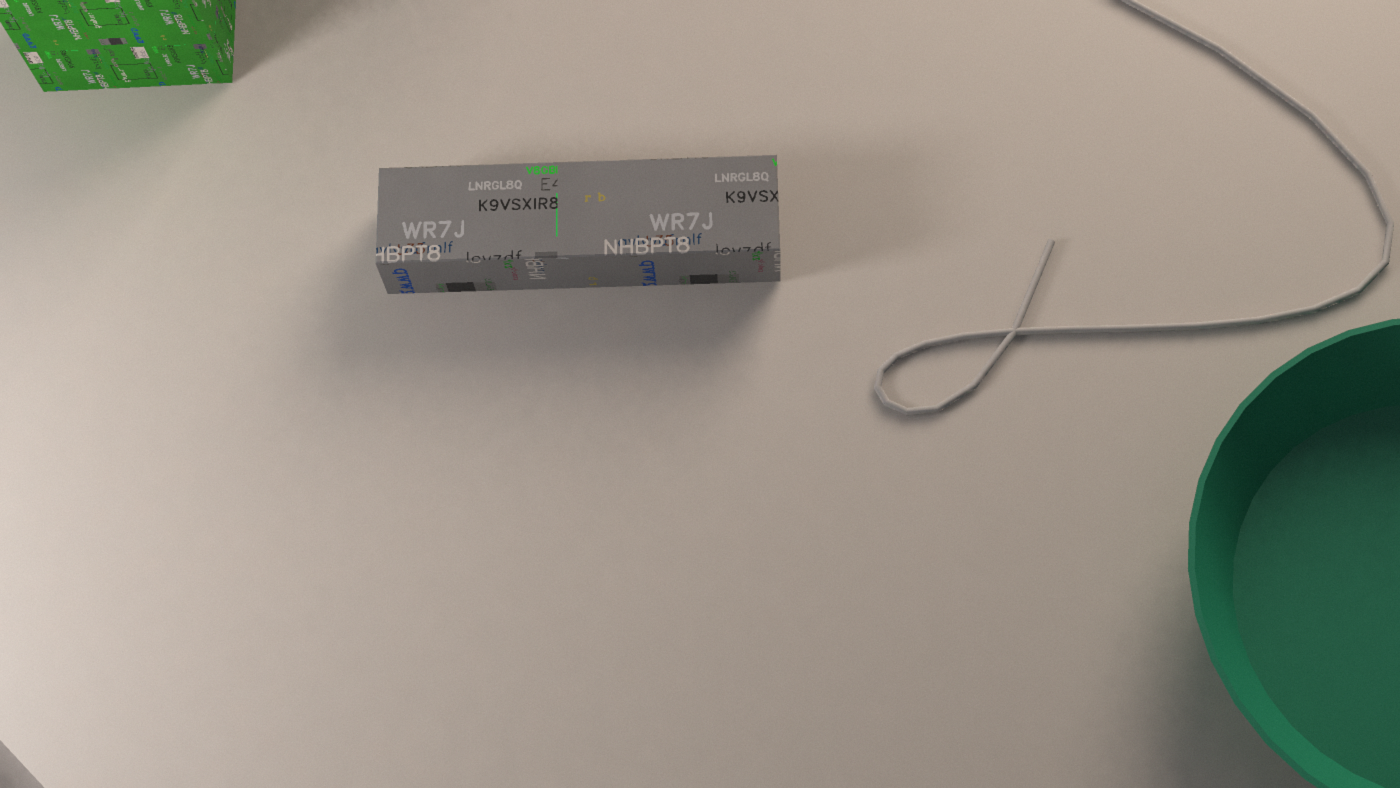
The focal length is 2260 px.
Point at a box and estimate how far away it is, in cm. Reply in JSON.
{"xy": [578, 224], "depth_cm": 106.5}
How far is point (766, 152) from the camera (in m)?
1.116
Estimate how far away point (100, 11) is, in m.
1.073
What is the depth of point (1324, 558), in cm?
102.7
